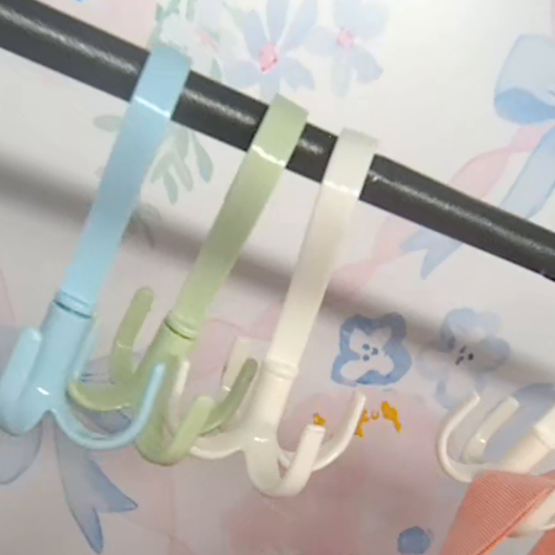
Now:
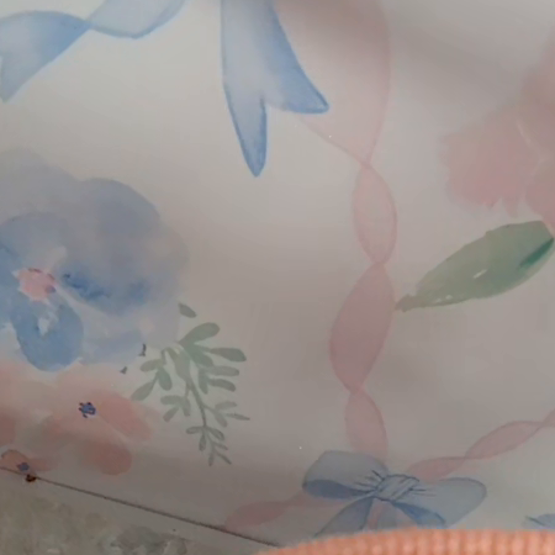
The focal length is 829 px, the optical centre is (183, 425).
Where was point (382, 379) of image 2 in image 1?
out of view
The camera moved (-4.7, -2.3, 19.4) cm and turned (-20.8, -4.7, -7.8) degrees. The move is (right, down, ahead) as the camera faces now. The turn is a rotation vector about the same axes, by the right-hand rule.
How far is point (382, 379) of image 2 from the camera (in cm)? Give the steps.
Match in image 1: out of view, so can't triangulate
Depth by eye ≈ 53.8 cm
